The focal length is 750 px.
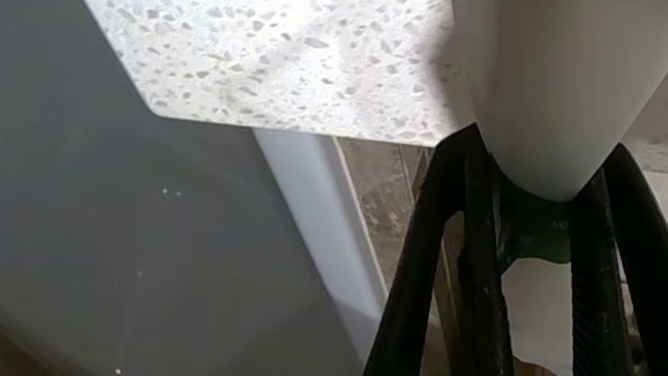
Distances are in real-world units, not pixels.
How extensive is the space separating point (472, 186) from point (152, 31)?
16.9 centimetres

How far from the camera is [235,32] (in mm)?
241

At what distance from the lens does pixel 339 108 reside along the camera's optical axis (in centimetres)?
25.7

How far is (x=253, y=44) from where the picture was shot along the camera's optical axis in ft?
0.798

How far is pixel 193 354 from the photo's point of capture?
1.376 meters

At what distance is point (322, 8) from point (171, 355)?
4.210 feet

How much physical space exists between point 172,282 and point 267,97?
0.936 metres

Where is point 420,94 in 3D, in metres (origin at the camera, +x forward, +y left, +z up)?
(0.237, -0.027, 0.030)

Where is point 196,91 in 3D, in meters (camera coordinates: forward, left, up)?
(0.273, 0.047, 0.033)

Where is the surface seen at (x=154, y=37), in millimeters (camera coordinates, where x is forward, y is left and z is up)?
(256, 57, 49)

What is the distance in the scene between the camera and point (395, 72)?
232mm

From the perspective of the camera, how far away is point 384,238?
837 mm

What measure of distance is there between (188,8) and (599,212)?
0.166 metres

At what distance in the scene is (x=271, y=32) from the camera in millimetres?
235

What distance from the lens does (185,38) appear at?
252mm

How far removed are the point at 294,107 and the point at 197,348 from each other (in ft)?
3.755

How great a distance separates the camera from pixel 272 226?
36.60 inches

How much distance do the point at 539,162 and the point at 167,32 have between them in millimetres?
171
